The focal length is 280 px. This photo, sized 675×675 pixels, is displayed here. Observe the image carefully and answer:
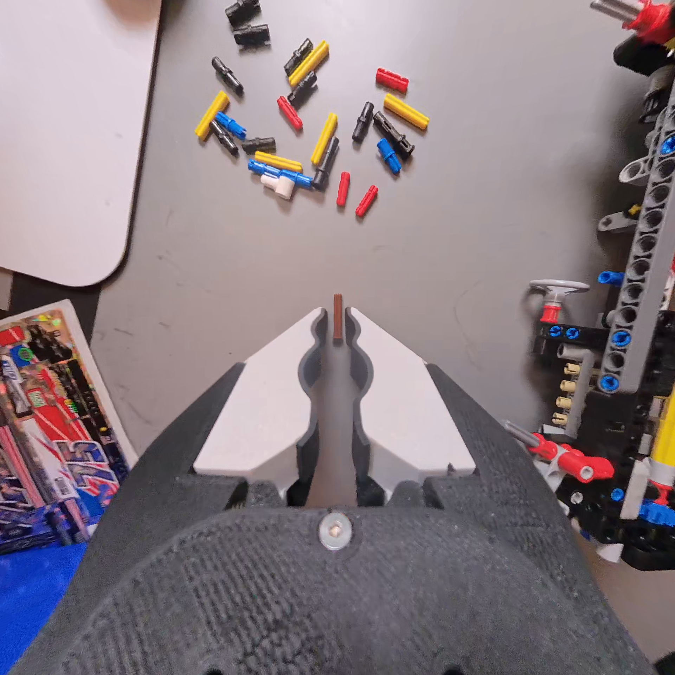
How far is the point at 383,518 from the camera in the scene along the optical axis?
0.052 metres

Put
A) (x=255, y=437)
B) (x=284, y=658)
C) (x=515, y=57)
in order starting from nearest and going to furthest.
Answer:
(x=284, y=658) → (x=255, y=437) → (x=515, y=57)

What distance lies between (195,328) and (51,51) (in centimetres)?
14.4

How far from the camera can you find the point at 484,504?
0.058 metres

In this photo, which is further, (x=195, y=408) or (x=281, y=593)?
(x=195, y=408)

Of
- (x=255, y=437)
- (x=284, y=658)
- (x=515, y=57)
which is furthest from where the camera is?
(x=515, y=57)

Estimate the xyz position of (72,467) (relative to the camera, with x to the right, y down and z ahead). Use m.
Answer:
(-0.165, 0.081, 0.176)

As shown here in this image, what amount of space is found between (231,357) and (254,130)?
11.8 cm

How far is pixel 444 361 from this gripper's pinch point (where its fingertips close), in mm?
67

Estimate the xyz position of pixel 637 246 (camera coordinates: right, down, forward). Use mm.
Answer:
(105, -32, 99)

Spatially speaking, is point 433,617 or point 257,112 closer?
point 433,617

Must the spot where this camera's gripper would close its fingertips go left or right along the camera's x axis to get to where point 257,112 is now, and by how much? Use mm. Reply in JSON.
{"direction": "left", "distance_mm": 39}

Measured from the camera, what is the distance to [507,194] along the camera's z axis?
0.469 ft

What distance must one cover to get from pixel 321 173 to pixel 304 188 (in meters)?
0.012

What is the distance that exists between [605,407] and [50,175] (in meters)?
0.273

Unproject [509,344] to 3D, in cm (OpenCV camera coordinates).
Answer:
(9.5, 0.4, 15.7)

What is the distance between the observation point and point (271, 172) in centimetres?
14.0

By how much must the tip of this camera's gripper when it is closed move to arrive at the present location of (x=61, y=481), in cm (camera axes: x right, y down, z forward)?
(-17.3, 10.5, 2.5)

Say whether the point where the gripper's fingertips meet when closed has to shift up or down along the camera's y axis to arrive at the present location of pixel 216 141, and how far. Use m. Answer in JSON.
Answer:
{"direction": "up", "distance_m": 0.084}

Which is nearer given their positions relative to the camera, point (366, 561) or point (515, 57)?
point (366, 561)

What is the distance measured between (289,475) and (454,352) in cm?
12.0

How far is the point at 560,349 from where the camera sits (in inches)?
5.31

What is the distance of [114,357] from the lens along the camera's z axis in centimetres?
16.4

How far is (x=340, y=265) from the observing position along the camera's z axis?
152 mm

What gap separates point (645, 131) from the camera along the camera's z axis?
5.33 inches

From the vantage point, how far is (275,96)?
13.8 centimetres

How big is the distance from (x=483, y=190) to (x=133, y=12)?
0.603 ft
